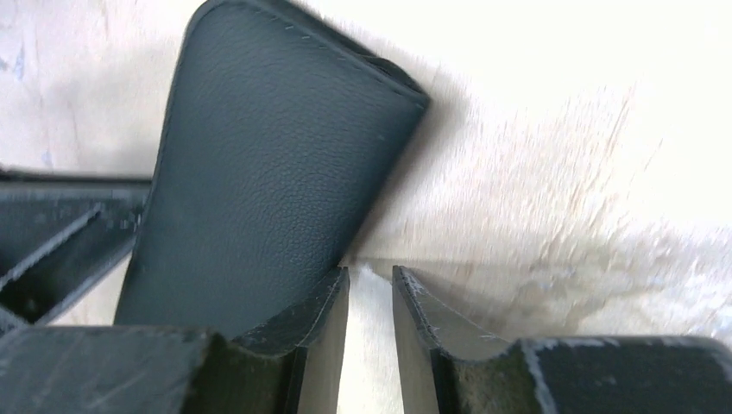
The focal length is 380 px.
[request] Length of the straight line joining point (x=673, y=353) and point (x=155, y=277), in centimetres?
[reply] 19.7 centimetres
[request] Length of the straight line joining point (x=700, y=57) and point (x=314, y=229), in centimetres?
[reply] 12.5 centimetres
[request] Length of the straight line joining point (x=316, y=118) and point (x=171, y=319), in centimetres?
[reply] 13.0 centimetres
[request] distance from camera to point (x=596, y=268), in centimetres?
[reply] 11.8 centimetres
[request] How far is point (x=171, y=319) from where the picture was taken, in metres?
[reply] 0.184 metres
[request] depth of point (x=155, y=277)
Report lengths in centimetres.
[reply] 17.9 centimetres
